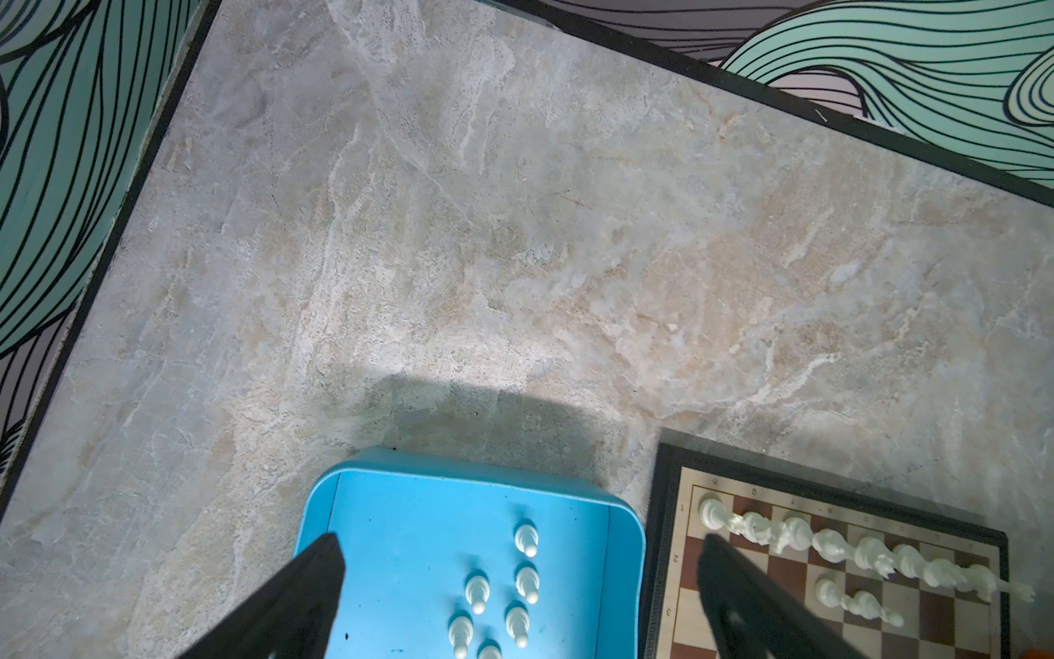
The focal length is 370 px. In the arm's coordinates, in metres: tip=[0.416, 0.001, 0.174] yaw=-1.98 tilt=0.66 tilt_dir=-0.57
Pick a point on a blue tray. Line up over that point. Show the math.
Blue tray: pixel (422, 518)
Going straight down, the gripper lands at: (488, 468)
Offset right in the picture ≈ -0.041 m
Offset up in the picture ≈ -0.031 m
Picture right, in the arm's axes = (cos(yaw), sin(yaw)) = (cos(-1.98), sin(-1.98)) = (-0.398, -0.917)
Picture up, in the arm's axes = (-sin(yaw), cos(yaw)) = (0.917, -0.398)
Move = offset right × picture right + offset up × picture up = -0.041 × (-0.398, -0.917) + (-0.031) × (0.917, -0.398) = (-0.012, 0.050) m
Target = tip + move = (0.416, 0.001) + (-0.012, 0.050) = (0.404, 0.051) m
Distance to move = √((-0.012)² + 0.050²) = 0.051 m
Lined up before moving (within 0.02 m)? 0.051 ≥ 0.02, so no
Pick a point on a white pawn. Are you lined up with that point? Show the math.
White pawn: pixel (517, 621)
Going straight down, the gripper lands at: (488, 468)
Offset right in the picture ≈ 0.021 m
Offset up in the picture ≈ -0.088 m
Picture right, in the arm's axes = (cos(yaw), sin(yaw)) = (cos(-1.98), sin(-1.98)) = (-0.398, -0.917)
Picture up, in the arm's axes = (-sin(yaw), cos(yaw)) = (0.917, -0.398)
Move = offset right × picture right + offset up × picture up = 0.021 × (-0.398, -0.917) + (-0.088) × (0.917, -0.398) = (-0.089, 0.016) m
Target = tip + move = (0.416, 0.001) + (-0.089, 0.016) = (0.327, 0.017) m
Distance to move = √((-0.089)² + 0.016²) = 0.090 m
Lined up (within 0.02 m)? 0.090 ≥ 0.02, so no
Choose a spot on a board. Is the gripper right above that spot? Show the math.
Board: pixel (953, 625)
Going straight down, the gripper lands at: (488, 468)
Offset right in the picture ≈ 0.343 m
Offset up in the picture ≈ -0.112 m
Picture right, in the arm's axes = (cos(yaw), sin(yaw)) = (cos(-1.98), sin(-1.98)) = (-0.398, -0.917)
Picture up, in the arm's axes = (-sin(yaw), cos(yaw)) = (0.917, -0.398)
Move = offset right × picture right + offset up × picture up = 0.343 × (-0.398, -0.917) + (-0.112) × (0.917, -0.398) = (-0.239, -0.270) m
Target = tip + move = (0.416, 0.001) + (-0.239, -0.270) = (0.177, -0.269) m
Distance to move = √((-0.239)² + (-0.270)²) = 0.361 m
Lined up (within 0.02 m)? 0.361 ≥ 0.02, so no
